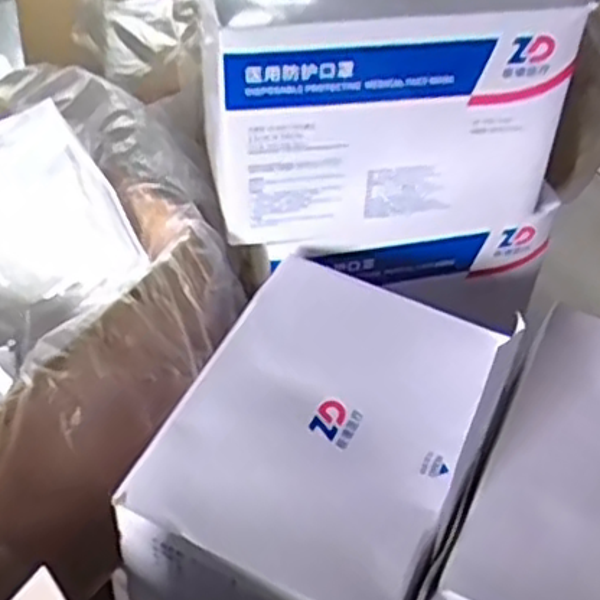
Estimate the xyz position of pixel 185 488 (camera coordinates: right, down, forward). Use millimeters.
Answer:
(-74, 121, 550)

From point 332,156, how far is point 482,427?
0.23 metres

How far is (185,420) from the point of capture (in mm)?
591

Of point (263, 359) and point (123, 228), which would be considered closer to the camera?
point (263, 359)

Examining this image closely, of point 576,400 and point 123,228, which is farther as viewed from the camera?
point 123,228

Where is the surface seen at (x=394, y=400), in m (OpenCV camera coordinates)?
(0.069, 0.073, 0.627)

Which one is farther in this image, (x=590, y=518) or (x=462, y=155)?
(x=462, y=155)

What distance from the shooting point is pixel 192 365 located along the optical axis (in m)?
0.66

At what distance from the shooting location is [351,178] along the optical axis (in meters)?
0.69

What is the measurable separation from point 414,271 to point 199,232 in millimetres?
201

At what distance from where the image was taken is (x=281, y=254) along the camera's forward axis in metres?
0.72

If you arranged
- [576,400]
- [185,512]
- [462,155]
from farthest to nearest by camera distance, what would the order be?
[462,155], [576,400], [185,512]

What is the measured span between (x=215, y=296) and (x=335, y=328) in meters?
0.10

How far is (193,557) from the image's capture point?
0.54m

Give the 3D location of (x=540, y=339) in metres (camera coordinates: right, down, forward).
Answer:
(0.174, 0.029, 0.631)

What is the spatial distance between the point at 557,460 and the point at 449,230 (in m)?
0.23

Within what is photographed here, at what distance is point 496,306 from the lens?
0.80 m

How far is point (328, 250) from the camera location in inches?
28.74

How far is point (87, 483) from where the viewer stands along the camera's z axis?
1.933 feet

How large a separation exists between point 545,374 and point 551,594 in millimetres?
159

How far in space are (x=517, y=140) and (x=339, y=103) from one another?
0.503ft

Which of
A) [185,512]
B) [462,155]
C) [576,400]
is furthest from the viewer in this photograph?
[462,155]

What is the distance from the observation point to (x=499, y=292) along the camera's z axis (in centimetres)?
79.9
